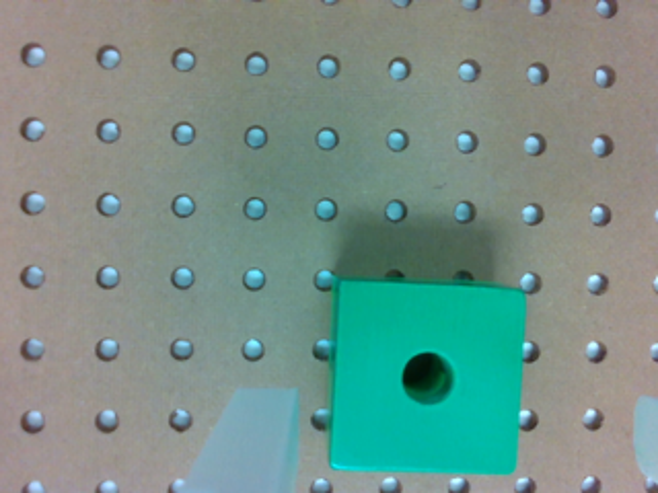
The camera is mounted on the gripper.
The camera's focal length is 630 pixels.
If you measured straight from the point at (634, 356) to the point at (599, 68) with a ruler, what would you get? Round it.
Approx. 11cm
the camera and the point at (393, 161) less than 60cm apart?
Yes
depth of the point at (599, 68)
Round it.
Approx. 23cm
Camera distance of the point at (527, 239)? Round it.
Approx. 23cm
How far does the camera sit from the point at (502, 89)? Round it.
Approx. 23cm
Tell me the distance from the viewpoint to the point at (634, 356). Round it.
Approx. 23cm
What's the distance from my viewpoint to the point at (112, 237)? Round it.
Approx. 22cm
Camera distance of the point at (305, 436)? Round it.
Approx. 23cm
